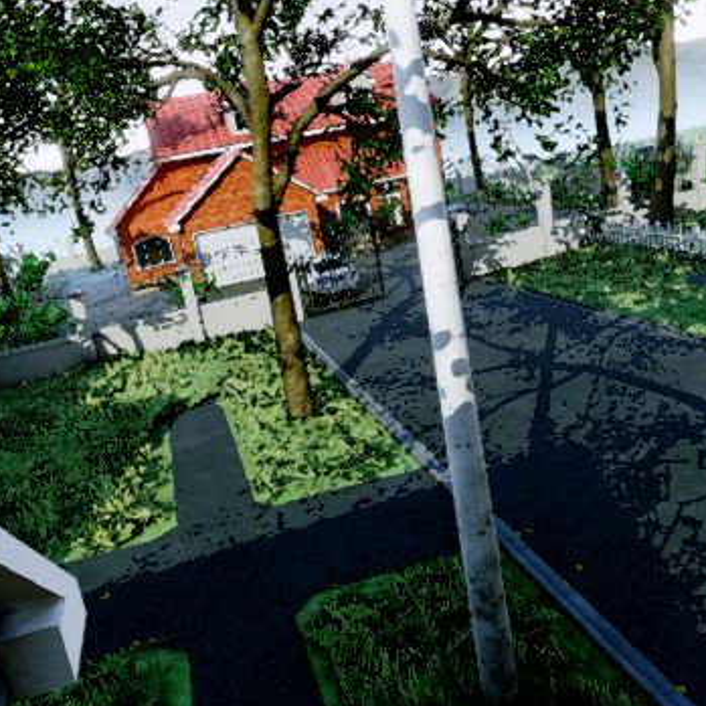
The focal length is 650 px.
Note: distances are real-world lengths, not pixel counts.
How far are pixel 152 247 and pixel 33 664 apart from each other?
31376 mm

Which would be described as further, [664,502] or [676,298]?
[676,298]

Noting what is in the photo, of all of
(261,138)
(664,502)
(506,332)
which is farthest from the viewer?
(506,332)

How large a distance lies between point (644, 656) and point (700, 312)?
35.8 feet

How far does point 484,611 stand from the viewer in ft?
19.5

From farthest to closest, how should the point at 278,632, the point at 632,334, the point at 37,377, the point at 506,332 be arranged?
the point at 37,377, the point at 506,332, the point at 632,334, the point at 278,632

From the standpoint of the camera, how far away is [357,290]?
78.0 feet

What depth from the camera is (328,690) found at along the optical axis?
680 cm

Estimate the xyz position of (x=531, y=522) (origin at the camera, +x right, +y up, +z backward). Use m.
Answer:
(2.33, -2.21, -9.12)

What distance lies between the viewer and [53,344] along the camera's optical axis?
19148mm

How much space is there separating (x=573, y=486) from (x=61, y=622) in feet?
26.8

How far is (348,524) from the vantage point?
31.3ft

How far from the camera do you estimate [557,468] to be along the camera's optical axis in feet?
33.7

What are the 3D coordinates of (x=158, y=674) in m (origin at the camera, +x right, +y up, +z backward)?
(-2.15, -3.46, -7.29)

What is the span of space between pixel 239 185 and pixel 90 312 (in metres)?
9.42

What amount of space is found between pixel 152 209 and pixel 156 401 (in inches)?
750

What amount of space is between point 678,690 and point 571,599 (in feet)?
4.65

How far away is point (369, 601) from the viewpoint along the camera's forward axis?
797cm

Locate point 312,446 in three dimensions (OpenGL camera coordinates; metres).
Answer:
(-0.79, -1.65, -12.04)

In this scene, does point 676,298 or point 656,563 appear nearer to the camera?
point 656,563

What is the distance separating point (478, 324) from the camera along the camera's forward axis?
58.0 feet

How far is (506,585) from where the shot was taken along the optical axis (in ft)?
26.3
